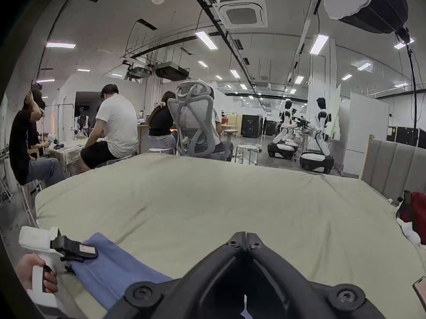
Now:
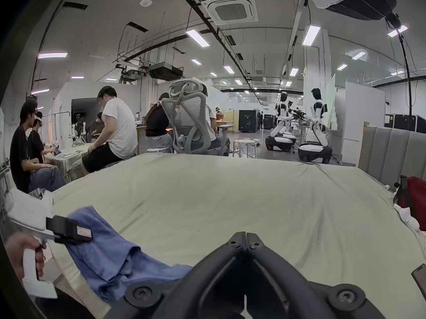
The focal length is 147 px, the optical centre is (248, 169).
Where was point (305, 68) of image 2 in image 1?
[311, 77]
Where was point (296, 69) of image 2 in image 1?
[302, 77]
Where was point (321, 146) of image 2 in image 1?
[323, 156]
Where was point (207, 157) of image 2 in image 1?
[210, 161]
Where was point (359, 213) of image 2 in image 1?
[364, 226]
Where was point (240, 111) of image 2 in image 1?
[244, 116]
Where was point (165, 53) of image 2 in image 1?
[172, 53]
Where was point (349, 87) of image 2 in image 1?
[354, 97]
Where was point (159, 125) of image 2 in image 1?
[163, 124]
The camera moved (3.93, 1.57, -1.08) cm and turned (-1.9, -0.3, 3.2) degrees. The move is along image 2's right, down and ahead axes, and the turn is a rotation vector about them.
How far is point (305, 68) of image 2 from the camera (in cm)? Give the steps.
Match in image 1: (311, 77)
Lens distortion: too large to triangulate
Depth ≈ 474.3 cm
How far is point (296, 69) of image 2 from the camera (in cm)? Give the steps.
Match in image 1: (302, 77)
Lens distortion: too large to triangulate
Depth ≈ 561.4 cm
